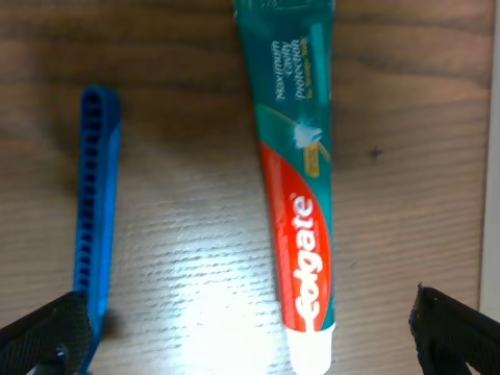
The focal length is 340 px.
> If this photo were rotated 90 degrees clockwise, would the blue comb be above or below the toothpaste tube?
above
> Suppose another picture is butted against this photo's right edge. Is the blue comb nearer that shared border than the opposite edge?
no
